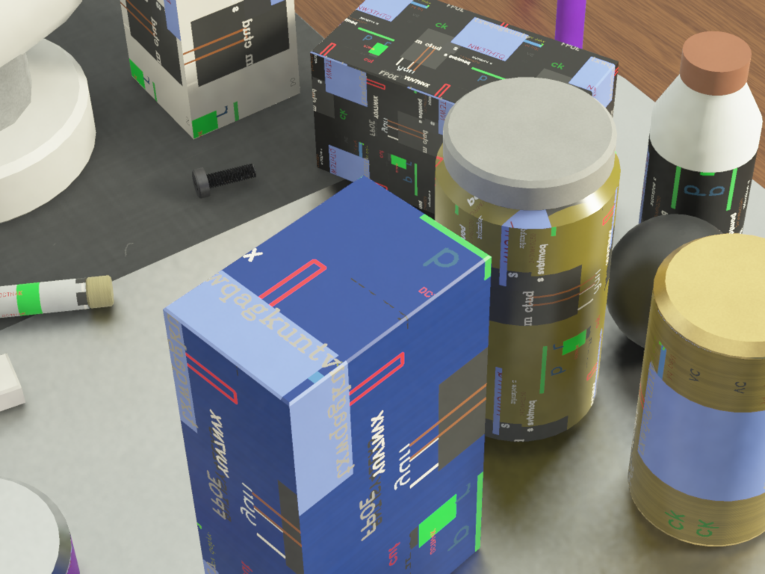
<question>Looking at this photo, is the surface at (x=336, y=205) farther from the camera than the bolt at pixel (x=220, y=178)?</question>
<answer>No</answer>
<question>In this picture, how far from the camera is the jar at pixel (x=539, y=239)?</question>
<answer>It's roughly 63.3 cm from the lens.</answer>
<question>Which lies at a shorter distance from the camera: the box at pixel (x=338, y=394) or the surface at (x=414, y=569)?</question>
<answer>Pretty sure it's the box at pixel (x=338, y=394).</answer>
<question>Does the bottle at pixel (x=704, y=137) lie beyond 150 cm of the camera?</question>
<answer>No</answer>
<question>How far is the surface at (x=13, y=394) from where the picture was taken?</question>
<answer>Roughly 73.9 cm.</answer>
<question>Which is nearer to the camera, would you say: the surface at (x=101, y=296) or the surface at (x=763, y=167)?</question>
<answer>The surface at (x=101, y=296).</answer>
